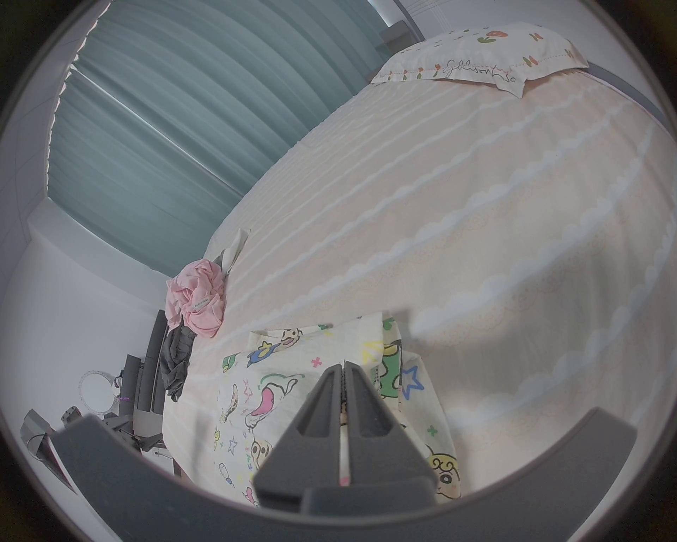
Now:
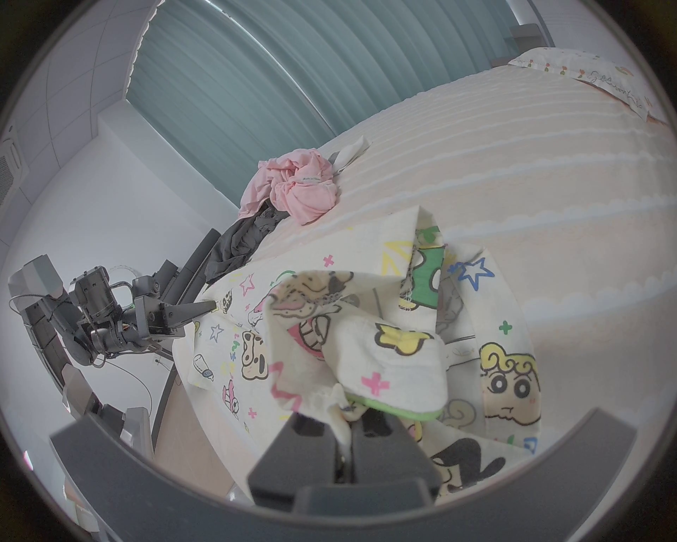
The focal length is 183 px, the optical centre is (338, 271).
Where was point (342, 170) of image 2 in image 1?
[229, 271]
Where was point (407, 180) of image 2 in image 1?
[249, 308]
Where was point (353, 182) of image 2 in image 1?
[231, 294]
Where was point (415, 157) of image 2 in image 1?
[258, 274]
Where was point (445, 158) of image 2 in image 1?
[269, 281]
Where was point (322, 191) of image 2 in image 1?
[209, 315]
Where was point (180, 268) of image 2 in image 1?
[142, 358]
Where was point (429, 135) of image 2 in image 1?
[273, 236]
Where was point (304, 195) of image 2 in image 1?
[198, 321]
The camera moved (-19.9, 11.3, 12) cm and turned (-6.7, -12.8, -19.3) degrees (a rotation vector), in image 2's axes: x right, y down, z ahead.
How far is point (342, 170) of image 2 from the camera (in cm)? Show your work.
Match in image 1: (229, 271)
Lens distortion: too large to triangulate
Estimated depth ≈ 45.4 cm
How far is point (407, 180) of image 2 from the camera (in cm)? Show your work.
Match in image 1: (249, 308)
Lens distortion: too large to triangulate
Estimated depth ≈ 23.7 cm
